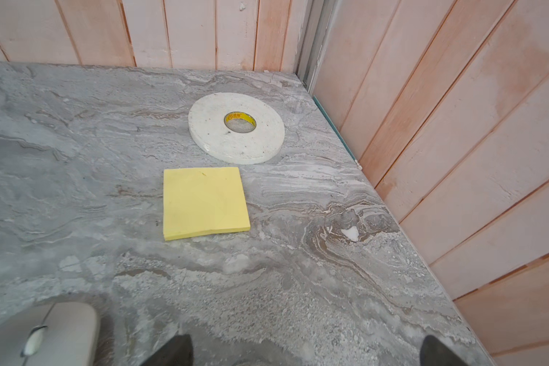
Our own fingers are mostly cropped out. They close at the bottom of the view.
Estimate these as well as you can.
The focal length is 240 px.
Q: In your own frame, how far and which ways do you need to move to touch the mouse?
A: 6.8 in to the left, 2.4 in down, 1.3 in forward
